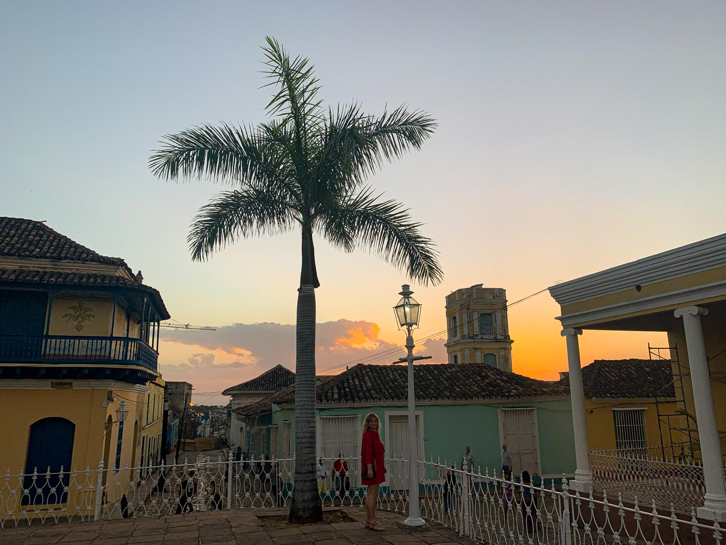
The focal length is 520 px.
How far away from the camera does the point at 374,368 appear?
19828 mm

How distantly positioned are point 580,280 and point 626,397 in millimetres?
10301

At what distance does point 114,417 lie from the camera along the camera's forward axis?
53.4ft

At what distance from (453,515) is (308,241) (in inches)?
226

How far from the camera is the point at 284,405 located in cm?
1830

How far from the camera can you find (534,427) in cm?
1838

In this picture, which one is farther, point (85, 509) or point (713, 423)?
point (85, 509)

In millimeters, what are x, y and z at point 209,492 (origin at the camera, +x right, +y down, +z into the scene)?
(-4249, 6089, 14305)

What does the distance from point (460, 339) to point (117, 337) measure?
3681 cm

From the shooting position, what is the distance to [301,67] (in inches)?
397

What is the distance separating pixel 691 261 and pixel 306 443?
23.5 ft

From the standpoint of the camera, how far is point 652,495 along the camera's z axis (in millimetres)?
9344

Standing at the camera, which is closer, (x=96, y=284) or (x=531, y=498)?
(x=531, y=498)

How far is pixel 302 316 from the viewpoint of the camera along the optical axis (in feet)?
31.7

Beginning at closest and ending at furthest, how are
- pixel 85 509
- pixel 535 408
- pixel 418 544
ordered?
pixel 418 544 → pixel 85 509 → pixel 535 408

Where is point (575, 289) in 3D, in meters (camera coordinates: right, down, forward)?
(4.55, 0.36, 11.02)

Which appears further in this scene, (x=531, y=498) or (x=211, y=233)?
(x=211, y=233)

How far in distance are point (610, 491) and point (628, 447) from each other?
10.0 meters

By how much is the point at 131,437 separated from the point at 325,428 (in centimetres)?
855

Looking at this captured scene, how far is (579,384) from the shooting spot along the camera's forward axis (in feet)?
35.5

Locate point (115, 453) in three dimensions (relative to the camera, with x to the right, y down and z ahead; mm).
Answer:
(-8152, 5950, 16984)

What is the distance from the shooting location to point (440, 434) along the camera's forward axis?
57.2 feet

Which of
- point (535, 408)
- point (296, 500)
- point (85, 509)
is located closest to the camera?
point (296, 500)
